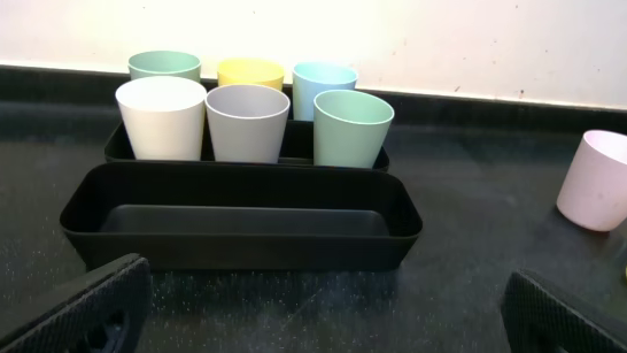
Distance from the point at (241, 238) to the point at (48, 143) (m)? 0.279 meters
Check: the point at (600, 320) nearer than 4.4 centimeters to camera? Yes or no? No
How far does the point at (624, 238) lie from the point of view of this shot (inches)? 14.8 inches
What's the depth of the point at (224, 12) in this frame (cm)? 41.9 centimeters
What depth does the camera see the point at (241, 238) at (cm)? 25.6 centimeters
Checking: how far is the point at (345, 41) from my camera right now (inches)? 17.9 inches
